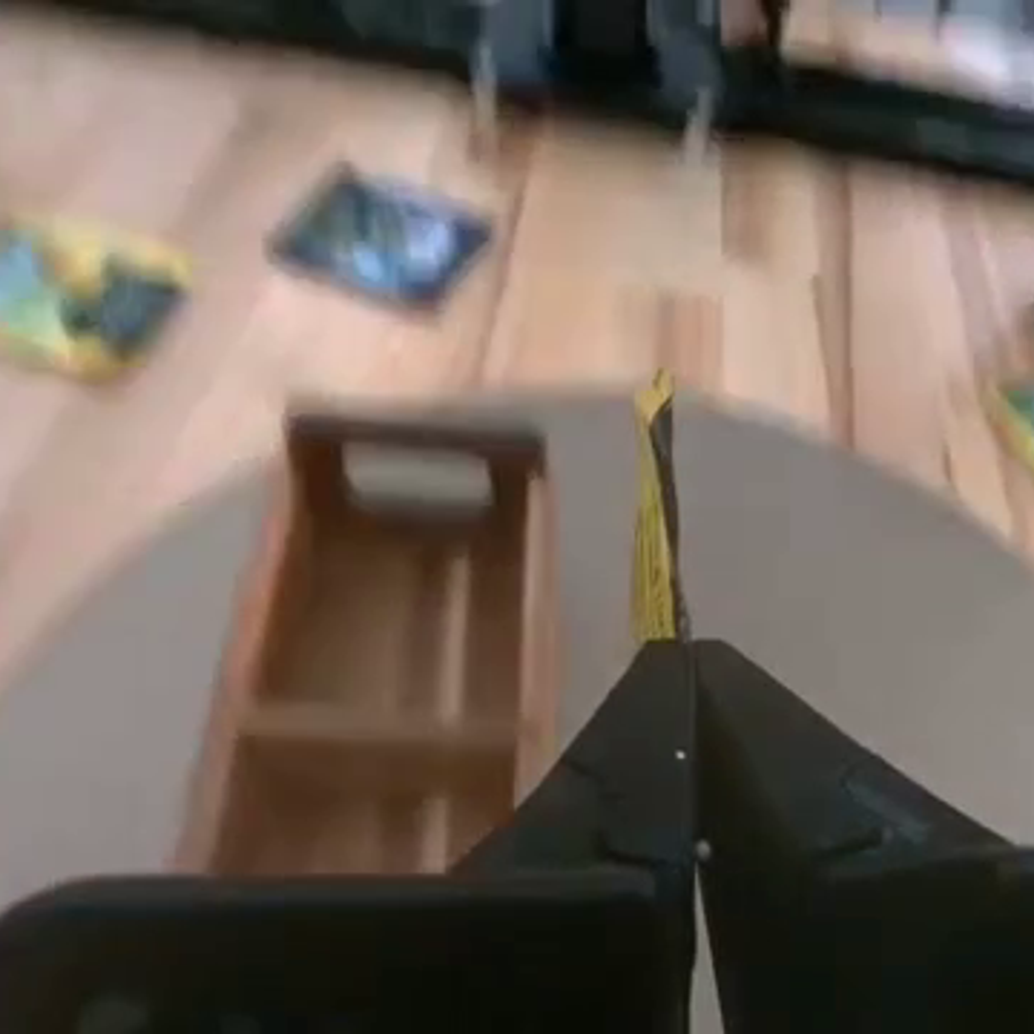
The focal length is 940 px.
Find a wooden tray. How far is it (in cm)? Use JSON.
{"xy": [380, 745], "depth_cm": 22.1}
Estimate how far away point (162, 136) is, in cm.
41.6
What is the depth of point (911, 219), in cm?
46.7
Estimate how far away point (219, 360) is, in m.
0.341
